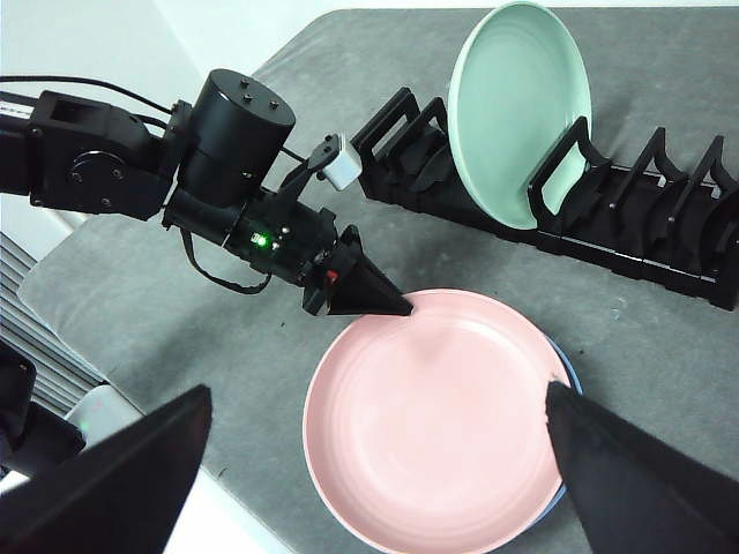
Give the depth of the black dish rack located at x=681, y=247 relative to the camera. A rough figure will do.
0.44 m.
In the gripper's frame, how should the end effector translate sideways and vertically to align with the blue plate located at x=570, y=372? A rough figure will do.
Right by 0.15 m, then down by 0.14 m.
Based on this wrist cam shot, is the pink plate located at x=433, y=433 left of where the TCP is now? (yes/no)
No.
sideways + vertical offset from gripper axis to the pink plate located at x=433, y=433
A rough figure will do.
Right by 0.04 m, then down by 0.20 m.
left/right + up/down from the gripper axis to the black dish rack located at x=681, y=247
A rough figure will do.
Right by 0.25 m, then down by 0.07 m.
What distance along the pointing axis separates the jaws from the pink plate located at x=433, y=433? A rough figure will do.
0.24 m.
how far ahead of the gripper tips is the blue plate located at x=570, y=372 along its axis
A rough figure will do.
0.24 m.
